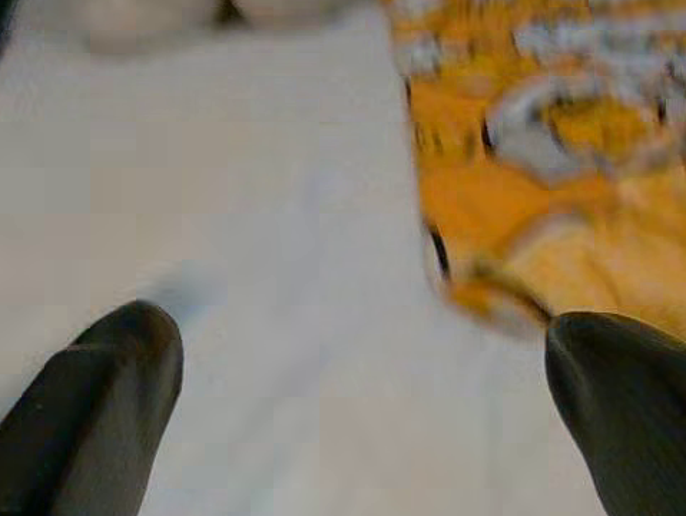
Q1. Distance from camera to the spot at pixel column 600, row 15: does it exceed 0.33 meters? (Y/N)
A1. Y.

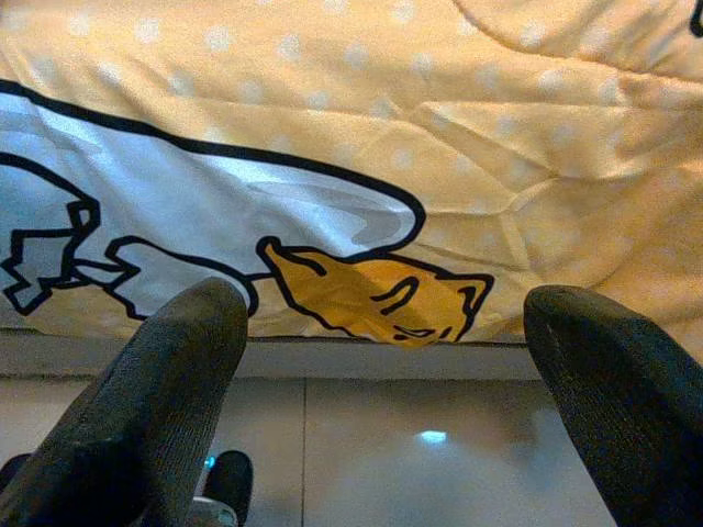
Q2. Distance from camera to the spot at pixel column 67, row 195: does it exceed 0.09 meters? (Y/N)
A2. Y.

